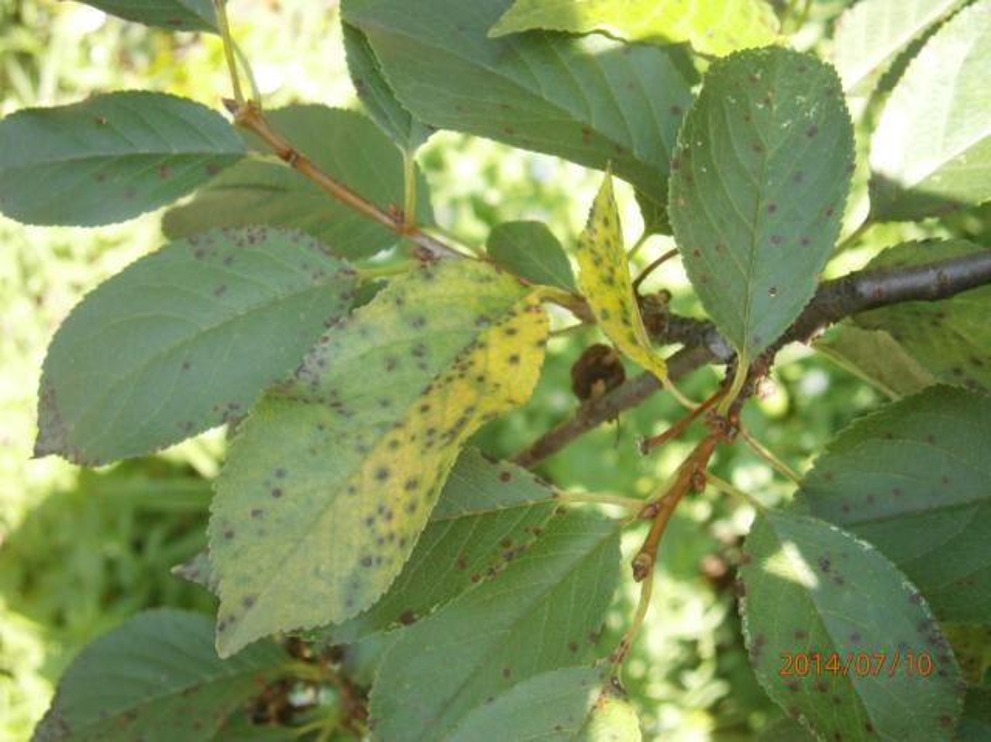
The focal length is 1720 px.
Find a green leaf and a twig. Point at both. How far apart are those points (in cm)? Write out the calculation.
Green leaf: at (366, 446), depth ≈ 27.5 cm
Twig: at (333, 185), depth ≈ 34.0 cm
Difference in the image plane ≈ 5.0 cm
Depth difference = 34.0 − 27.5 = 6.5 cm
Distance = √(difference in the image plane² + depth difference²) = √(5.0² + 6.5²) = 8.2 cm
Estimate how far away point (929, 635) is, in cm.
28.6
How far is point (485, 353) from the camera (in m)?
0.280
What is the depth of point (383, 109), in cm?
33.9
